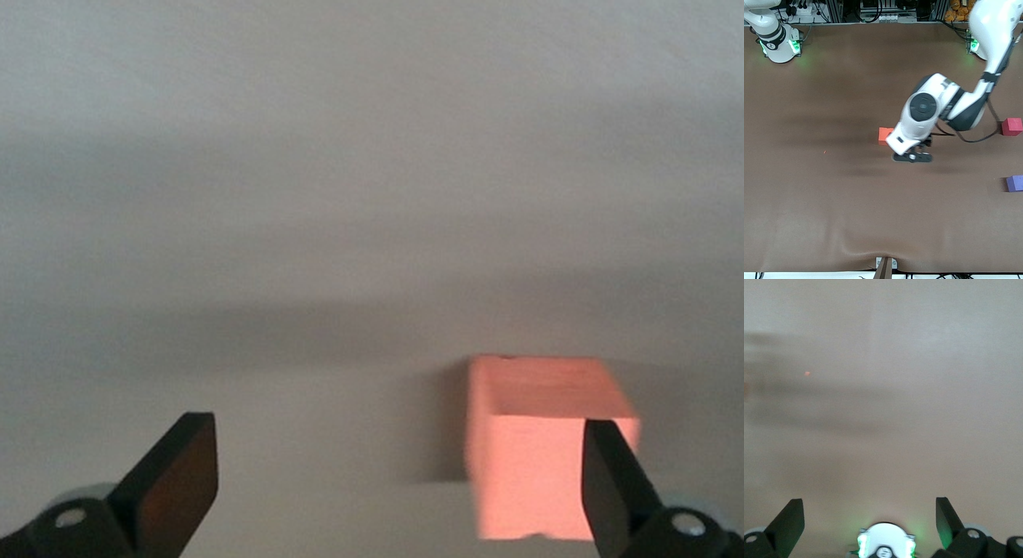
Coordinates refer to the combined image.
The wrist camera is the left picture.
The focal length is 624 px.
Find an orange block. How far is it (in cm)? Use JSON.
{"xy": [539, 469], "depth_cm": 25.9}
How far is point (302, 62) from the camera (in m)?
0.28
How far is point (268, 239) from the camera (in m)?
0.29
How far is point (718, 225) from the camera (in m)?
0.30
